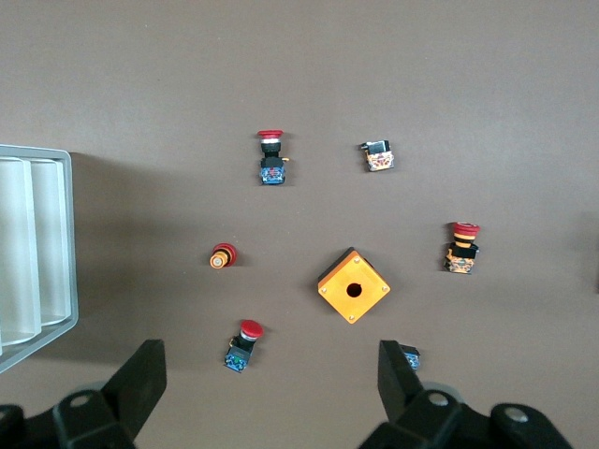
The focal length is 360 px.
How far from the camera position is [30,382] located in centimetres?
62.5

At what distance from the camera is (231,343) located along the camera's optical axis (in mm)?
578

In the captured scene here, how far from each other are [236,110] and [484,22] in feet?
1.24

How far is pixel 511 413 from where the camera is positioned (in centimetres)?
9.7

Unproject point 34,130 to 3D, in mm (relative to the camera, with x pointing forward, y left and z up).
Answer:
(556, 414, 152)

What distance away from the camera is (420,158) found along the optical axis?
21.46 inches

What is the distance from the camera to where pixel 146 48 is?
1.742 feet

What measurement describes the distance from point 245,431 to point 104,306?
1.061ft

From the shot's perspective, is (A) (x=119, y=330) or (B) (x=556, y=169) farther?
(A) (x=119, y=330)

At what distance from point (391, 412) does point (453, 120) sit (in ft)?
1.65

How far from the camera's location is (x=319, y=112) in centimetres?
53.9

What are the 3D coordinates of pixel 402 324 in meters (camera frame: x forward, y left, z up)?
(0.589, -0.164, -0.156)

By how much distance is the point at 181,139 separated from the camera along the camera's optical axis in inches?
21.70

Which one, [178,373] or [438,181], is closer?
[438,181]

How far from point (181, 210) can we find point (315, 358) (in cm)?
32.6

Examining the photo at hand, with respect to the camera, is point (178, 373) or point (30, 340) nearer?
point (30, 340)

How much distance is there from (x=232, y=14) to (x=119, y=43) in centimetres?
17.4

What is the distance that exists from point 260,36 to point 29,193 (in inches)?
15.16

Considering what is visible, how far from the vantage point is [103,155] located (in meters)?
0.56

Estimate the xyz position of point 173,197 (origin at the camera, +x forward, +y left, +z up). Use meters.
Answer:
(0.566, 0.201, 0.048)

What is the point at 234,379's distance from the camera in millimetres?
613
